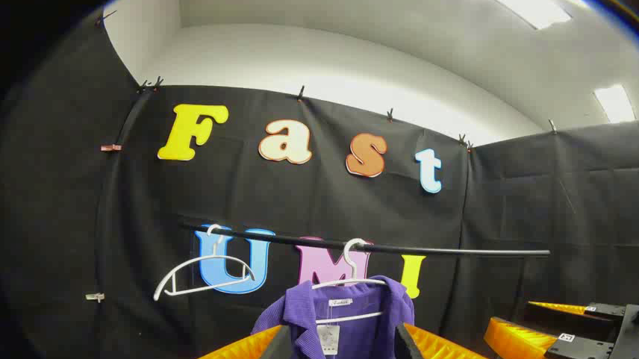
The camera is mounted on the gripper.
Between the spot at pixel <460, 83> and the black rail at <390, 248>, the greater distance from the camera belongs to the spot at pixel <460, 83>.
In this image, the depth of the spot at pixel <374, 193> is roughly one thousand seventy-four millimetres.
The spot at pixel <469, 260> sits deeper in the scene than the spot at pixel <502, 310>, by three hundred twelve millimetres.
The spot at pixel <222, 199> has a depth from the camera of nine hundred twenty-two millimetres.
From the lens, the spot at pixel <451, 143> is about one thousand three hundred seventeen millimetres away.
